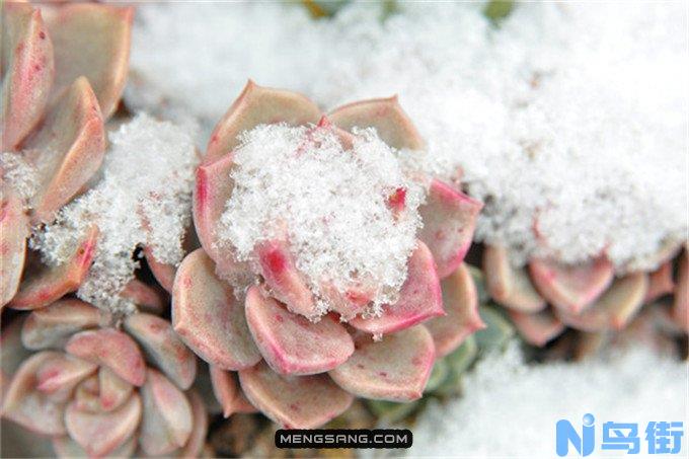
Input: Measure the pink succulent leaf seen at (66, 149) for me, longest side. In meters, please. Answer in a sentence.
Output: The actual length of the pink succulent leaf seen at (66, 149) is close to 0.023 meters.
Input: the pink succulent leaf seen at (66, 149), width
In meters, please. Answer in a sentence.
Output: Width-wise, the pink succulent leaf seen at (66, 149) comes in at 0.012 meters.
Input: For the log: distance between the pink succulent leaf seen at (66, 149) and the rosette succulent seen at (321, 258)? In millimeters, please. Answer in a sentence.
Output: The pink succulent leaf seen at (66, 149) and the rosette succulent seen at (321, 258) sit about 44 millimeters from each other.
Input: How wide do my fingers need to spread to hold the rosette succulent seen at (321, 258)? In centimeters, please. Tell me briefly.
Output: The rosette succulent seen at (321, 258) measures 5.0 centimeters across.
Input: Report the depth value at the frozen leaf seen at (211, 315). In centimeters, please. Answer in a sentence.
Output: The frozen leaf seen at (211, 315) has a depth from the camera of 18.2 centimeters.
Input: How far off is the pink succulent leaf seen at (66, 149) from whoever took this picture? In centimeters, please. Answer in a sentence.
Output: The z-distance from the camera to the pink succulent leaf seen at (66, 149) is 18.4 centimeters.
